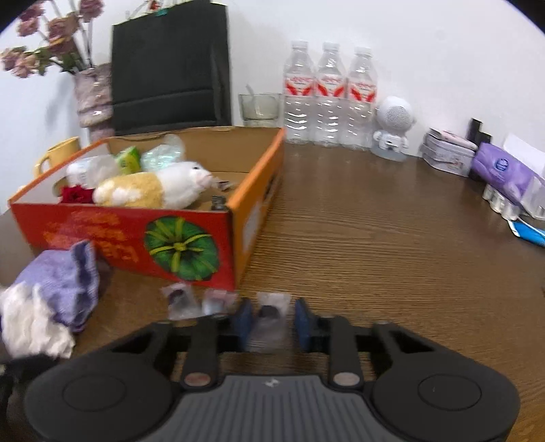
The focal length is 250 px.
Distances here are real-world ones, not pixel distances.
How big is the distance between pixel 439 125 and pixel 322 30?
34.1 cm

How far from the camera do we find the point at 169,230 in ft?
0.51

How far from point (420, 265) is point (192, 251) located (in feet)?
0.66

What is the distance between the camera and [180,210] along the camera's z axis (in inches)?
5.70

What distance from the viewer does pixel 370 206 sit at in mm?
296

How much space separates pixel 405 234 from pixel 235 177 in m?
0.24

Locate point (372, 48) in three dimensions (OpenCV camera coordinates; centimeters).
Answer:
(20.7, -41.3, 38.3)

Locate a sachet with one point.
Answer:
(271, 311)

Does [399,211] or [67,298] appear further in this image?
[399,211]

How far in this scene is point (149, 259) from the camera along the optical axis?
180mm

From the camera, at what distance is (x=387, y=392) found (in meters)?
0.05

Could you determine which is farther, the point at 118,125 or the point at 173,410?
the point at 118,125

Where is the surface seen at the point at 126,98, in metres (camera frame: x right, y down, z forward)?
(-0.312, -0.312, 0.405)

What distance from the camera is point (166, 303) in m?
0.18

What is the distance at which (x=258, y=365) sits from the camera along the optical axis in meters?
0.14

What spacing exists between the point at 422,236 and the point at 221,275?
0.713 ft

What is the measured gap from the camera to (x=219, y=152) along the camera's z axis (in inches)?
13.78

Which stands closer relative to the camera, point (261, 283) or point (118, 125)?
point (261, 283)
